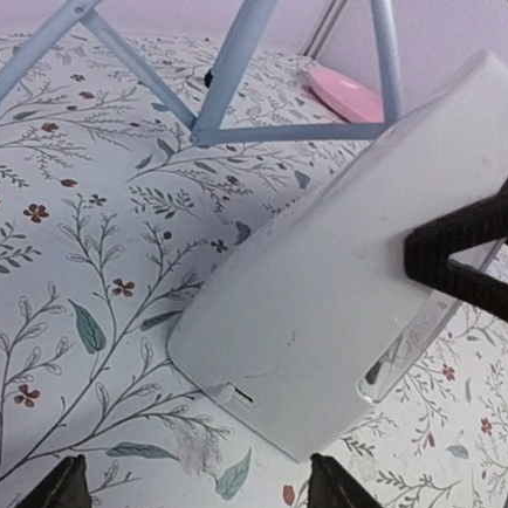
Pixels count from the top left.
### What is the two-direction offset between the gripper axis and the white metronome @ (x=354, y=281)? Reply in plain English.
Just 62 mm right and 19 mm up.

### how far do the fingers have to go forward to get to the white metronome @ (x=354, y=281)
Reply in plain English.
75 mm forward.

